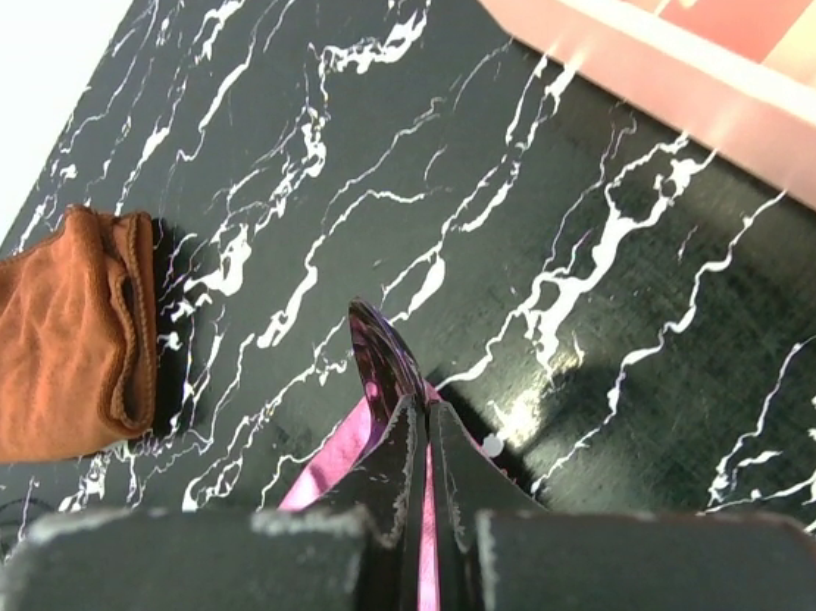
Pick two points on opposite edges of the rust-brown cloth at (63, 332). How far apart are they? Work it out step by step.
Real size ≈ 14.3 cm
Edge pixels: (63, 226), (63, 457)
Size in pixels = 457 - 226 = 231 px
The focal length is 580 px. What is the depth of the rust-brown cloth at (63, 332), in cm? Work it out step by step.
Depth = focal length · real size / size in pixels = 580 · 14.3 / 231 = 35.9 cm
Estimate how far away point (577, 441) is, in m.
0.213
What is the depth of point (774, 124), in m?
0.129
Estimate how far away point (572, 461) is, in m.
0.212
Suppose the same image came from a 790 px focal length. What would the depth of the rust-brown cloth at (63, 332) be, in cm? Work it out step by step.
Depth = focal length · real size / size in pixels = 790 · 14.3 / 231 = 48.9 cm
